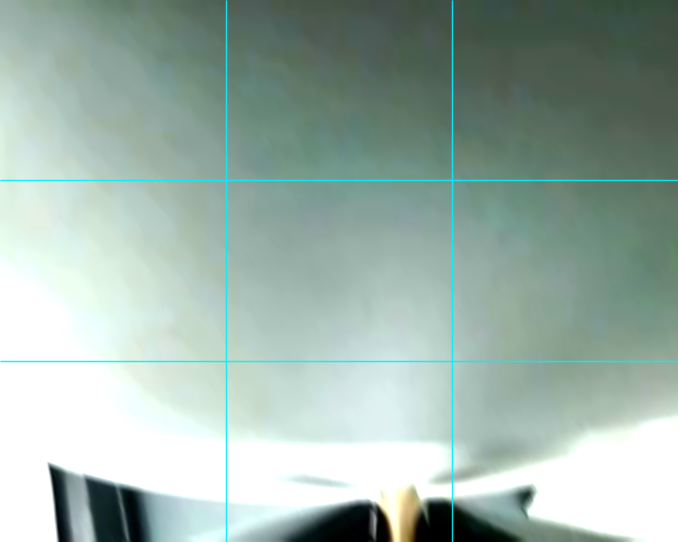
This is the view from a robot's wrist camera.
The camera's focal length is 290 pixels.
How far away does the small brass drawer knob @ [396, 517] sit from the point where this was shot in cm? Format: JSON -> {"result_cm": 7.2}
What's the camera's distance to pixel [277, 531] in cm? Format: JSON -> {"result_cm": 5.1}
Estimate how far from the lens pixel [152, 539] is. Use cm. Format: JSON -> {"result_cm": 45.1}
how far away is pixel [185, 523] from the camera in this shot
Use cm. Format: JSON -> {"result_cm": 48.6}
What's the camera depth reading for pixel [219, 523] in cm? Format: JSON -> {"result_cm": 48.5}
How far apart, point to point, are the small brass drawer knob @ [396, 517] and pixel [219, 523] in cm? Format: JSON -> {"result_cm": 69.4}
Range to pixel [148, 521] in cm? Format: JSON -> {"result_cm": 48.0}
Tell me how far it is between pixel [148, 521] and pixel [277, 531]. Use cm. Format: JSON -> {"result_cm": 80.5}
